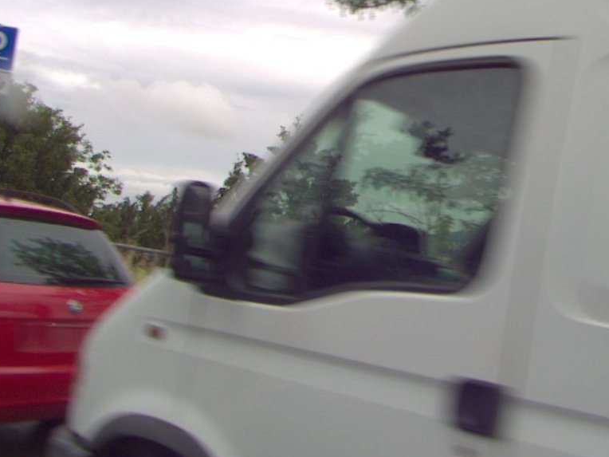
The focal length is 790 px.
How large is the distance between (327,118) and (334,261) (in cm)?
43

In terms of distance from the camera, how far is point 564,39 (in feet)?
6.60

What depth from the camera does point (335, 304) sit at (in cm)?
223

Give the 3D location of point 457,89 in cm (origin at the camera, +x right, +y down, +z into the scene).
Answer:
(48, -41, 240)

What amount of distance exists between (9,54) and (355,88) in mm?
6431

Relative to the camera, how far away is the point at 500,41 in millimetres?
2106

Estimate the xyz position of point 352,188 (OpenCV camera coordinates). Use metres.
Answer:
(0.16, -0.12, 2.42)

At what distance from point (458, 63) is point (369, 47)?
0.31 m

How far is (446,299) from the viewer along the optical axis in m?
2.03

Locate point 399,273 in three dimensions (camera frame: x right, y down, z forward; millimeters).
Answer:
(277, 125, 2239)

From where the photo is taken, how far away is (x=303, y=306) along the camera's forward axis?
2341mm

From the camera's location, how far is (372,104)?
2362mm

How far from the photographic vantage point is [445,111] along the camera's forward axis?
231cm

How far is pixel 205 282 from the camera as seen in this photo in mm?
2523

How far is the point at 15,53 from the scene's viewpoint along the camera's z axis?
26.3ft
